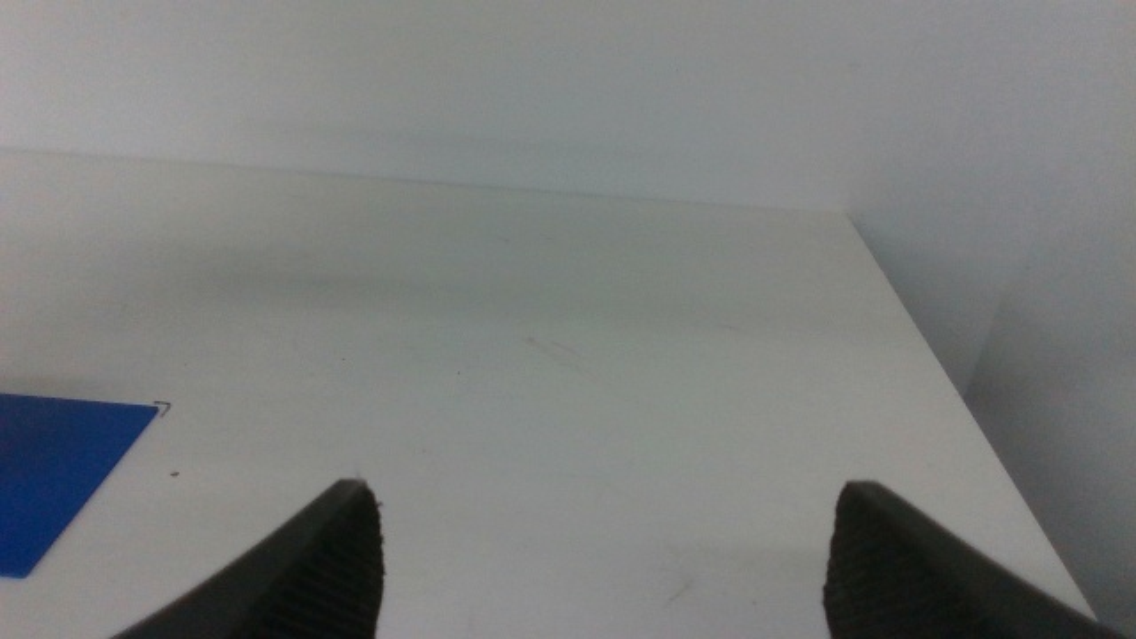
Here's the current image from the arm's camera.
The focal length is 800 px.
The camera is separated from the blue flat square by 35 centimeters.
